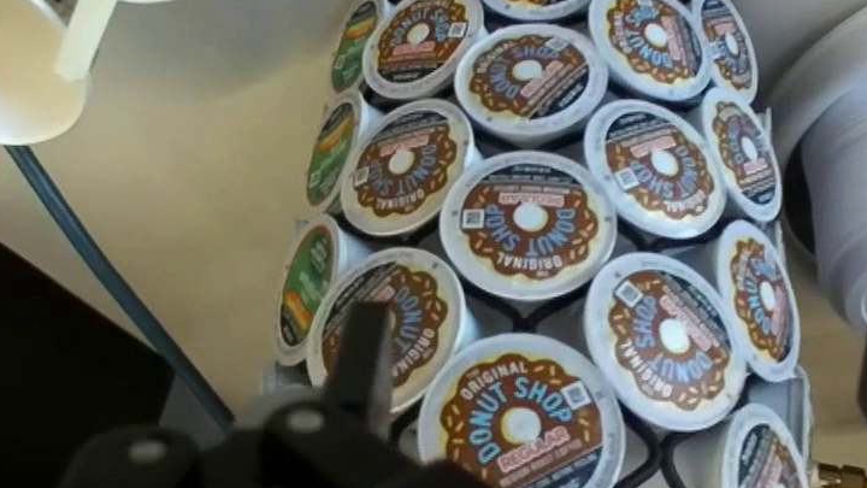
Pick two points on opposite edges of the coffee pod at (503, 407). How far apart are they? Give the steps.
Actual span ≈ 5.0 cm
Endpoints: (439, 375), (620, 467)
Span in pixels = √((620 - 439)² + (467 - 375)²) = 203 px
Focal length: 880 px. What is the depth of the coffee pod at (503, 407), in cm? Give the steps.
Distance from the camera = focal length × actual span / span in pixels = 880 × 5.0 / 203 = 21.7 cm
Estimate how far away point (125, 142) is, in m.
0.499
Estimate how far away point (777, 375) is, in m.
0.268
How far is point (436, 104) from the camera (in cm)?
29.1
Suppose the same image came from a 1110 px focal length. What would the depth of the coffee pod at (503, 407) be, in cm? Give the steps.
Distance from the camera = focal length × actual span / span in pixels = 1110 × 5.0 / 203 = 27.3 cm
